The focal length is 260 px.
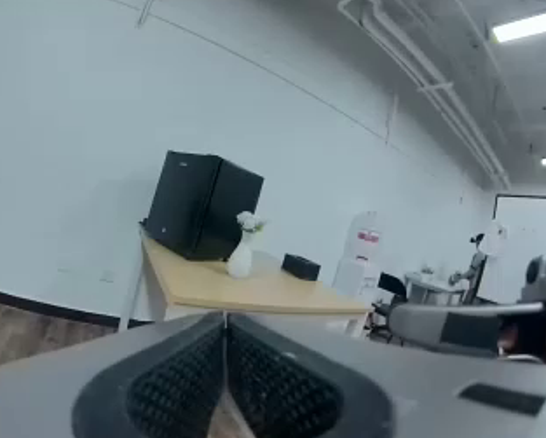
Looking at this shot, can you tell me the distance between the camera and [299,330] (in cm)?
10.1

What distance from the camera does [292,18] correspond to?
1.971m

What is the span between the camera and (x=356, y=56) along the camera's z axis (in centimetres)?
245.7

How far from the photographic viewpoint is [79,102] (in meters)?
1.230

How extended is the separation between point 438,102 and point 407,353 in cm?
353.5

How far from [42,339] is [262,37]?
2.634 metres

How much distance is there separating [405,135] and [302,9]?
6.313 feet

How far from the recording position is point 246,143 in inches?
75.35

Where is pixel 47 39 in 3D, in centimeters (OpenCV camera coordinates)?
(-136.2, -109.6, 102.3)

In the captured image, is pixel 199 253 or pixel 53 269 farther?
pixel 53 269

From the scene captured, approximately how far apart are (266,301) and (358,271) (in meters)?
1.760

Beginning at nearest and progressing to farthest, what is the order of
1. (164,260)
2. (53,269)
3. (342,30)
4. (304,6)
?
(164,260)
(53,269)
(304,6)
(342,30)

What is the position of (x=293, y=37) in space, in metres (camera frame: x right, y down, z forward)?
(0.236, -1.578, 2.009)

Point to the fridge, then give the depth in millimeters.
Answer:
[201, 206], 1140 millimeters

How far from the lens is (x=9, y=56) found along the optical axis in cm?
91.2

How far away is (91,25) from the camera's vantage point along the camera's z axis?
1.152 meters

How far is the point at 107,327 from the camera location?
5.098 feet

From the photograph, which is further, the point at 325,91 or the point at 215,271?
the point at 325,91
